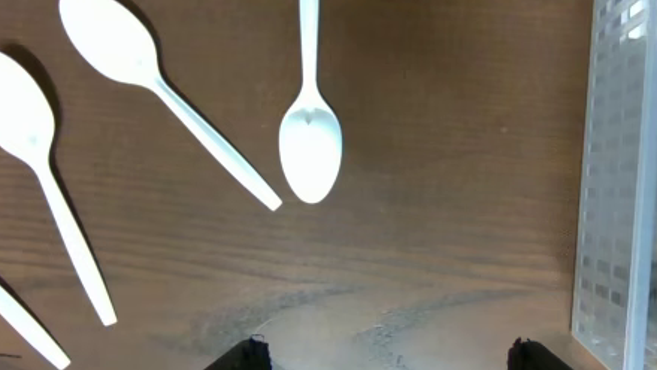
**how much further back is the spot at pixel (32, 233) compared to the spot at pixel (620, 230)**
About 8.8 centimeters

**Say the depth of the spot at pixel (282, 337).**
About 29.7 centimeters

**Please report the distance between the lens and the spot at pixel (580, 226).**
About 27.9 centimeters

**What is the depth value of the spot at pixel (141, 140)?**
About 30.4 centimeters

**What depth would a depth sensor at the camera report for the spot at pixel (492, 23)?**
About 29.1 centimeters

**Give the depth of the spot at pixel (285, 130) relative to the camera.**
About 29.4 centimeters

